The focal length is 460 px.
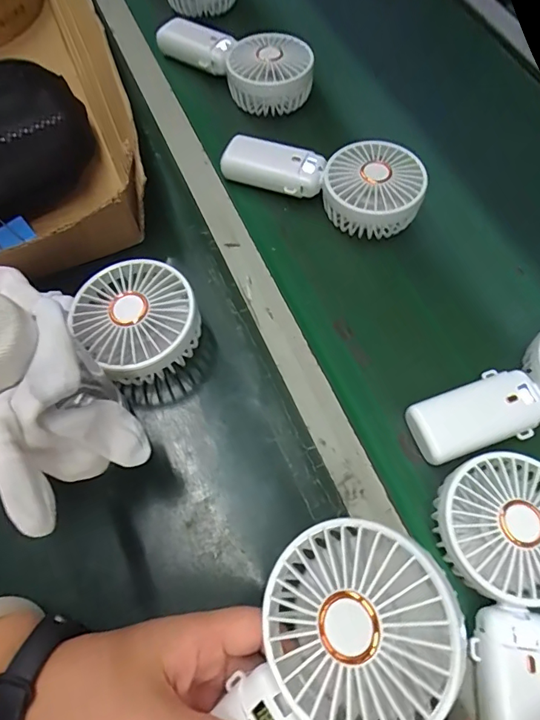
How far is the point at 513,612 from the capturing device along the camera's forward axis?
270 mm

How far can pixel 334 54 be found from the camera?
1.731ft

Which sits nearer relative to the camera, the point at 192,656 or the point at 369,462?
the point at 192,656

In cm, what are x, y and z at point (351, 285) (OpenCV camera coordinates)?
(7.3, -6.7, 41.1)

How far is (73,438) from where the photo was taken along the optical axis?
219mm

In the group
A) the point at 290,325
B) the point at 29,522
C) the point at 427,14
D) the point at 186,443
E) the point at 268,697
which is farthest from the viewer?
the point at 427,14

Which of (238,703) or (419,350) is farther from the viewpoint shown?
(419,350)

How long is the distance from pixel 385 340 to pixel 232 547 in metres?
0.210

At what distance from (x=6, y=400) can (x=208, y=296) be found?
0.201 m

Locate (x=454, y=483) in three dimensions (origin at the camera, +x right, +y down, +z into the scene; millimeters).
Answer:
(117, 79, 291)

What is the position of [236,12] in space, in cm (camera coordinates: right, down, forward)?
(-4.3, -44.2, 58.3)

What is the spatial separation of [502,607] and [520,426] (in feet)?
0.391

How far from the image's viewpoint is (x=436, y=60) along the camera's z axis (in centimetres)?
53.1

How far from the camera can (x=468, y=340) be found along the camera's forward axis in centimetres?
39.9

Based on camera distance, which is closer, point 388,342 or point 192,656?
point 192,656

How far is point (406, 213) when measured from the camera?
1.302 ft

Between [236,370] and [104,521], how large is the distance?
14.4 cm

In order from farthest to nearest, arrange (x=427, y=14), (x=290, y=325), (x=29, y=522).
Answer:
(x=427, y=14) → (x=290, y=325) → (x=29, y=522)

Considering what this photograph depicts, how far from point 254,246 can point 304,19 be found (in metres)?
0.341

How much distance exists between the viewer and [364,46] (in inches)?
21.18

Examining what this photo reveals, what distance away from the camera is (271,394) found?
0.338 m

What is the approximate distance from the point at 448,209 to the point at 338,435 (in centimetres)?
25.5

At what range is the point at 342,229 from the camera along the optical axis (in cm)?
42.3
